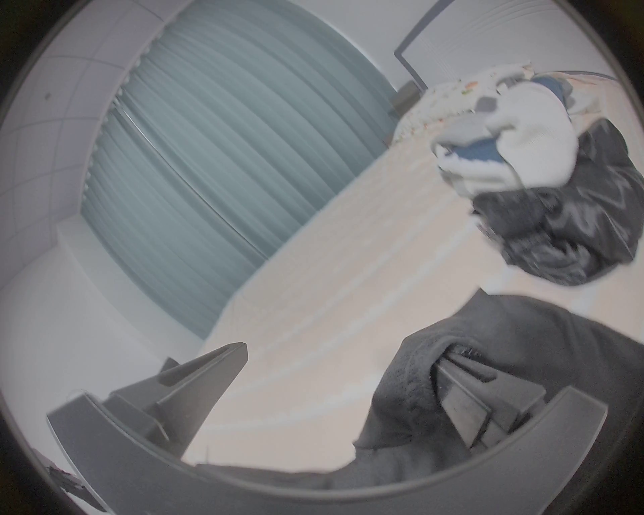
The point at x=443, y=211 sits 226 mm from the camera.
The z-distance from the camera to the point at x=285, y=101 is 964 mm.
The point at x=235, y=266 appears at a camera distance of 1499 mm.
Measured from the camera, the point at x=294, y=182 is 1231 mm away.
Of the point at x=302, y=401 and the point at x=428, y=231, the one with the larger depth is the point at x=428, y=231.
The z-distance from the camera to the point at x=229, y=364 is 71 mm.
